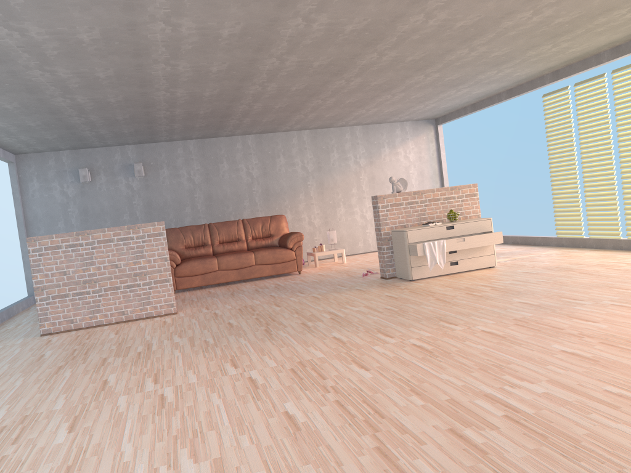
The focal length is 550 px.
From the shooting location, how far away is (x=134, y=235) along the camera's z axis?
19.8ft

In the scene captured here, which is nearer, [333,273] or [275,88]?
[275,88]

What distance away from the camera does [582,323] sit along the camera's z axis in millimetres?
3705

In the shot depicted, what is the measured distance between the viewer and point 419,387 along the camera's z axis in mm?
2856

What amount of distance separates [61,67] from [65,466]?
357 centimetres

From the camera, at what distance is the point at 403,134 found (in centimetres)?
1079

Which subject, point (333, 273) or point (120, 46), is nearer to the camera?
point (120, 46)

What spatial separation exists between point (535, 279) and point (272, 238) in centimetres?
458

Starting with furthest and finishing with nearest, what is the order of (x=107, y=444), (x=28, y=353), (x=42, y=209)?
(x=42, y=209) → (x=28, y=353) → (x=107, y=444)

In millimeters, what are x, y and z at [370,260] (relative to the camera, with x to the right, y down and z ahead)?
(929, 410, 9202)

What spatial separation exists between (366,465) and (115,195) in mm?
8336

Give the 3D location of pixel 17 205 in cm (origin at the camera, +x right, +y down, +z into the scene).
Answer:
(-487, -51, 893)

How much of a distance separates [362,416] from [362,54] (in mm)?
3980

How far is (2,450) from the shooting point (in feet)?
8.82

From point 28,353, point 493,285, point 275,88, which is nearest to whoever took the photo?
point 28,353

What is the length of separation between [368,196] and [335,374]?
760cm

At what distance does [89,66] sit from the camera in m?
4.80

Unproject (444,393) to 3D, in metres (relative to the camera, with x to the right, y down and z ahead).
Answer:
(0.64, 0.78, 2.72)

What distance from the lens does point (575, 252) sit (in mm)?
7128

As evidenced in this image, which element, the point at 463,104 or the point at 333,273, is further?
the point at 463,104

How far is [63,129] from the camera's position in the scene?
742 centimetres

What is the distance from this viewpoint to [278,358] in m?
3.76

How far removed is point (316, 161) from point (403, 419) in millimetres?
8187
